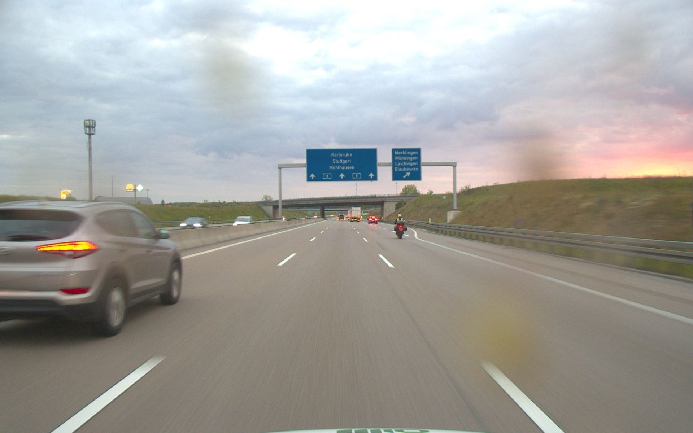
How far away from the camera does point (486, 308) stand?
987 centimetres

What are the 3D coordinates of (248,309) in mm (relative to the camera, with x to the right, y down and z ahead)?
(-1693, 1514, 9547)

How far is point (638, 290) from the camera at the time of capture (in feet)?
41.4

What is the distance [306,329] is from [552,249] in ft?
64.9

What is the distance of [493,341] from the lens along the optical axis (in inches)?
285

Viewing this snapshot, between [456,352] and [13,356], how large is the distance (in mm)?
4396

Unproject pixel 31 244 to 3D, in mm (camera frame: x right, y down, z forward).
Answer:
(-2985, 279, 5421)

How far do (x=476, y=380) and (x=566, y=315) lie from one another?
432 centimetres

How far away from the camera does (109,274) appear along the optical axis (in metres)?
7.06

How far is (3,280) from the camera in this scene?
4.87m

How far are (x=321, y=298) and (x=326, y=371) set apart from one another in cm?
504

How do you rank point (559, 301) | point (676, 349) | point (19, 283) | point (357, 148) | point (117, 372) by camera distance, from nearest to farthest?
point (19, 283), point (117, 372), point (676, 349), point (559, 301), point (357, 148)

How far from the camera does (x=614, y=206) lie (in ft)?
105

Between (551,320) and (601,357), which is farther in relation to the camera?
(551,320)

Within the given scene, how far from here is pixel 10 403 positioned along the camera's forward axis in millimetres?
4694

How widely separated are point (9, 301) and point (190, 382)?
5.49ft

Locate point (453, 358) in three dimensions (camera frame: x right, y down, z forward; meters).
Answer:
(1.09, 1.51, 6.31)

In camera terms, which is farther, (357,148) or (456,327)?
(357,148)

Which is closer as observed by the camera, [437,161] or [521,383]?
[521,383]

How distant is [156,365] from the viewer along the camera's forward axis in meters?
5.88

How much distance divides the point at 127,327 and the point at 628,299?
8931mm

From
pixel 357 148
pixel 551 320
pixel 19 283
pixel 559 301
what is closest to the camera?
pixel 19 283

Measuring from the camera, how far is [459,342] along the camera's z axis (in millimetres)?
7150
